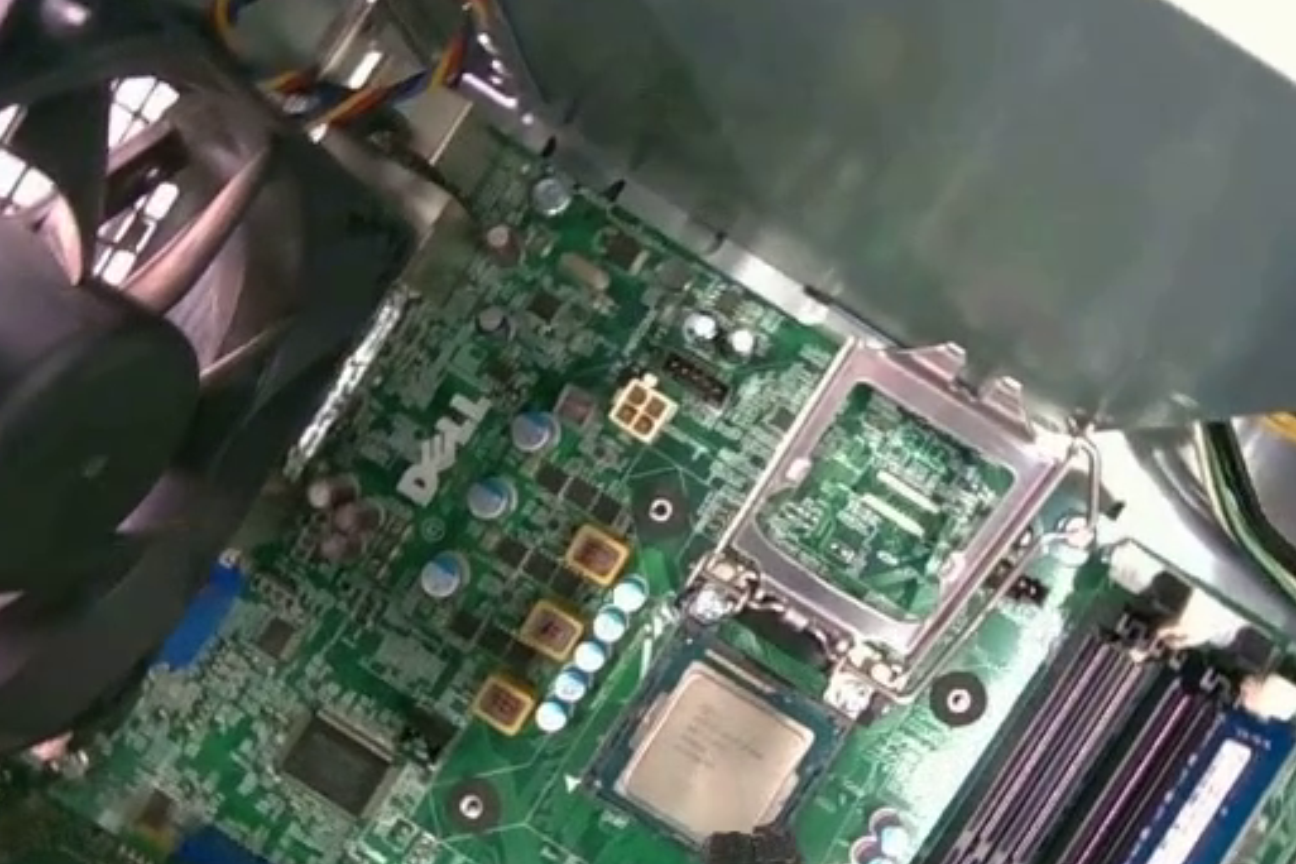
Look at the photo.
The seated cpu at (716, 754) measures 1.5 inches across.
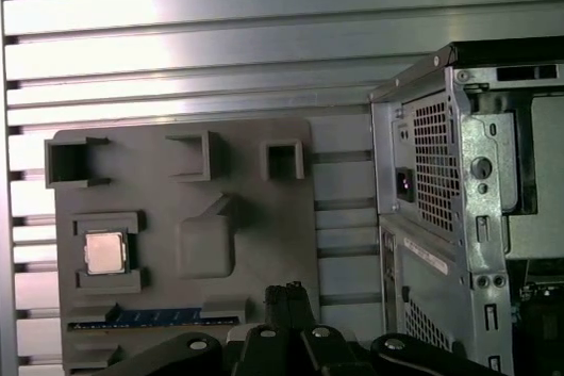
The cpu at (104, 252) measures 1.4 inches across.
